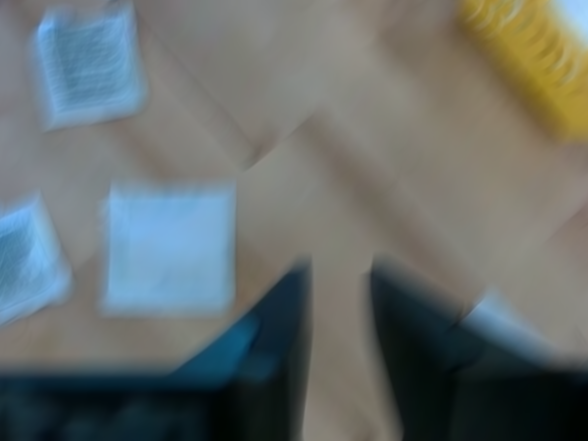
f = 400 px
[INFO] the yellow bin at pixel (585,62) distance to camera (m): 0.15
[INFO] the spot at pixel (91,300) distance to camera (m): 0.20
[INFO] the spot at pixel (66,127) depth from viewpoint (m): 0.21
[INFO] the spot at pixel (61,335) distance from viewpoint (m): 0.20
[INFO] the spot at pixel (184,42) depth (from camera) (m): 0.20
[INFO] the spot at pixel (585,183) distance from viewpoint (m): 0.20
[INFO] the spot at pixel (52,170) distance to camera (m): 0.21
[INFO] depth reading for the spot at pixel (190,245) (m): 0.20
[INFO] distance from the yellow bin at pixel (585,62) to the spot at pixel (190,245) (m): 0.19
